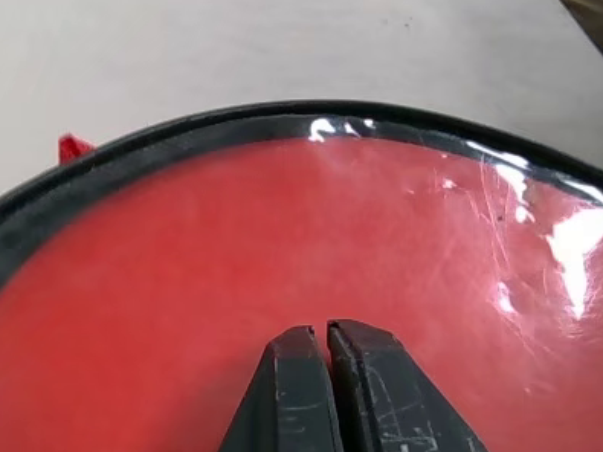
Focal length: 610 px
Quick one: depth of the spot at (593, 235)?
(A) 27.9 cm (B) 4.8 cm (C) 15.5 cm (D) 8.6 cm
(C) 15.5 cm

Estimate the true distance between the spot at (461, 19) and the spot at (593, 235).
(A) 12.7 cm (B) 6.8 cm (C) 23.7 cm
(A) 12.7 cm

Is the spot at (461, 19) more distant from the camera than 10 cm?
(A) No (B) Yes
(B) Yes

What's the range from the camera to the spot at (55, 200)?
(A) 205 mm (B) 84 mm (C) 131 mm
(C) 131 mm

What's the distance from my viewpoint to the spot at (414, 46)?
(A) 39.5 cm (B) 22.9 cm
(B) 22.9 cm

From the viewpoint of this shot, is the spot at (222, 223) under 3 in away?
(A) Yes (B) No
(B) No

